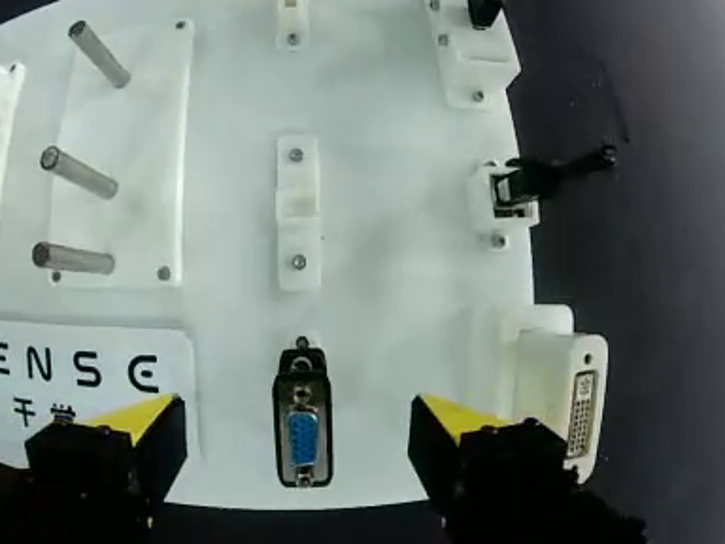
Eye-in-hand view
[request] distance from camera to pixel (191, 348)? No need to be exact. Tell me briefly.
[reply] Measured from the camera, pixel (191, 348) is 14 cm away.
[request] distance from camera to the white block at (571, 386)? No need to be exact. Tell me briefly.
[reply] Measured from the camera, the white block at (571, 386) is 10 cm away.
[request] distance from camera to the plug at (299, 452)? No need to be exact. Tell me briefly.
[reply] Measured from the camera, the plug at (299, 452) is 10 cm away.
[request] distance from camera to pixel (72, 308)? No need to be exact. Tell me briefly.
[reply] Measured from the camera, pixel (72, 308) is 13 cm away.
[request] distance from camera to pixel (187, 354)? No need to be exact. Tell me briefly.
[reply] Measured from the camera, pixel (187, 354) is 14 cm away.
